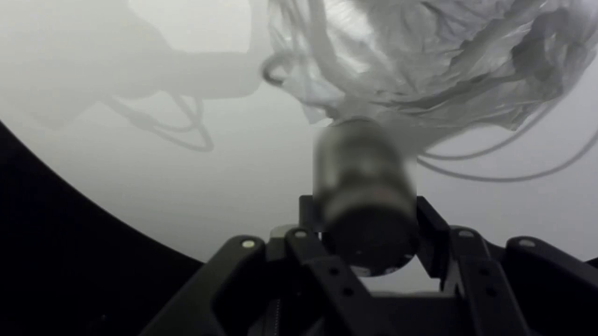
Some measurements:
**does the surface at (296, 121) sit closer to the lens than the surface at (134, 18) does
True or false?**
false

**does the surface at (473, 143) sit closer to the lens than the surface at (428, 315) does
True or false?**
false

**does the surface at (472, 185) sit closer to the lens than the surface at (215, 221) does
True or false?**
true

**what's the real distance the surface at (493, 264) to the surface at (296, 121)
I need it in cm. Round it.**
33 cm

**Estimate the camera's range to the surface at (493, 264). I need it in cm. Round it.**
10 cm

